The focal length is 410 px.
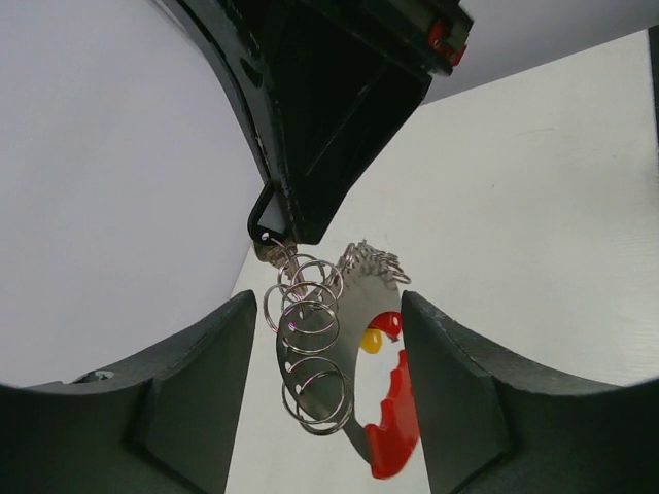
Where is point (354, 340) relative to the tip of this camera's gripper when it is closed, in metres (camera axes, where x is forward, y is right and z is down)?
(0.009, 0.011, 0.017)

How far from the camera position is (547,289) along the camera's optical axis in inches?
17.52

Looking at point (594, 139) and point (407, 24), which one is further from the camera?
point (594, 139)

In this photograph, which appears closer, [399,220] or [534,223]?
[534,223]

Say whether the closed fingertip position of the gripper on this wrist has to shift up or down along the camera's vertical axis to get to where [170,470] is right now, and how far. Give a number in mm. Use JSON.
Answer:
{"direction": "down", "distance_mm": 23}

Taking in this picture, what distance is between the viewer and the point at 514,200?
0.527 metres

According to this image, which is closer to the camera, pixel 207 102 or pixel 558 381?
pixel 558 381

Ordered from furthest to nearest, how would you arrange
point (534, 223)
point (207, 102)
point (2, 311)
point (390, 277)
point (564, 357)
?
point (207, 102), point (2, 311), point (534, 223), point (564, 357), point (390, 277)

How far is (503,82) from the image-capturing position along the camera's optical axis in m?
0.644

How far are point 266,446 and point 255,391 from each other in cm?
9.1

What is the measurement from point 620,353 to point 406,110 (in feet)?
1.205

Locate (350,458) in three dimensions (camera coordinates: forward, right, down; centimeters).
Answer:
(49.0, 2.3, 25.0)

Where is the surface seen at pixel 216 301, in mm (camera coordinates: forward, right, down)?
(793, -226, 94)

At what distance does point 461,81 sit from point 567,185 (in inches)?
13.38

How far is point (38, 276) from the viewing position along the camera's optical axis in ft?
1.895

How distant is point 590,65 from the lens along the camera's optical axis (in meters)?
0.556

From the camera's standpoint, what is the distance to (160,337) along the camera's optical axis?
704mm

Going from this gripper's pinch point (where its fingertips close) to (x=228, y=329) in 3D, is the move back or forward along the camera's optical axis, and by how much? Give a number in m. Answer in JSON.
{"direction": "back", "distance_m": 0.040}

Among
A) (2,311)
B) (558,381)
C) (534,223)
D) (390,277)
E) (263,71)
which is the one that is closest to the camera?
(558,381)

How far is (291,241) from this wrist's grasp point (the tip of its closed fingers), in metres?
0.031

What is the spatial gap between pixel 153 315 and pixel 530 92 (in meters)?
0.707

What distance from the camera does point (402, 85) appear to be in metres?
0.136

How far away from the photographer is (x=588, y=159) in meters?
0.491

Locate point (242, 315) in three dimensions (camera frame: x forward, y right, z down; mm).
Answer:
(126, -28, 19)

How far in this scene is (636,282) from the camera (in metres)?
0.397

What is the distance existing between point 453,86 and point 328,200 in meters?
0.695

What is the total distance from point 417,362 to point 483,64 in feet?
2.345
